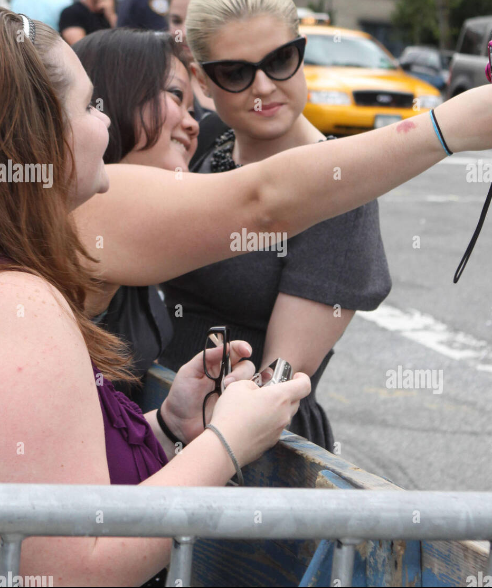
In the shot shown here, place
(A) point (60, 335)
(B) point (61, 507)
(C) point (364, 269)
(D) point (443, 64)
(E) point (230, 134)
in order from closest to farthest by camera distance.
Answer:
1. (B) point (61, 507)
2. (A) point (60, 335)
3. (C) point (364, 269)
4. (E) point (230, 134)
5. (D) point (443, 64)

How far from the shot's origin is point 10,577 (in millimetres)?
1274

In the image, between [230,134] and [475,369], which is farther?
[475,369]

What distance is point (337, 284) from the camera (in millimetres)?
2373

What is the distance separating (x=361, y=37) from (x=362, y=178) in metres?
16.2

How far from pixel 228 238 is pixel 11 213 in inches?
23.8

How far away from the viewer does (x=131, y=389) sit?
2.55 metres

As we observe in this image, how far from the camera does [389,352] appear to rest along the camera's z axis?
20.3 feet

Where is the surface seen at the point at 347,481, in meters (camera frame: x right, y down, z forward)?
(0.18, 0.34, 1.80)

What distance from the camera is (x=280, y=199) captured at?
6.58 ft

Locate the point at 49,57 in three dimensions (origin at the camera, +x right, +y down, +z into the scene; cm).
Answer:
(-34, -41, 169)

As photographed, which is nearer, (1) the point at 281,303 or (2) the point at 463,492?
(2) the point at 463,492

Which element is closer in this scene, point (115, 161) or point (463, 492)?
point (463, 492)

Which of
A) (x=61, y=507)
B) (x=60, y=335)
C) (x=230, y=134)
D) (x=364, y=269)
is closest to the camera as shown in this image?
(x=61, y=507)

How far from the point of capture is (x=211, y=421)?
5.64 feet

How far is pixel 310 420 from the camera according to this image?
2576 mm

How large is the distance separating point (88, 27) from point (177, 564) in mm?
7703

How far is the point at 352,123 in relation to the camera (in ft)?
50.8

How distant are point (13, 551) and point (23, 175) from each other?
62cm

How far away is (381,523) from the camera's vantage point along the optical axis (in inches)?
50.1

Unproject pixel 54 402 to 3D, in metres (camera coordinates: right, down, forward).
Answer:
(-0.27, 0.16, 1.42)

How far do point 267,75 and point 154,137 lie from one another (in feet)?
1.18

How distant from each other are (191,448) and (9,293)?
1.34ft
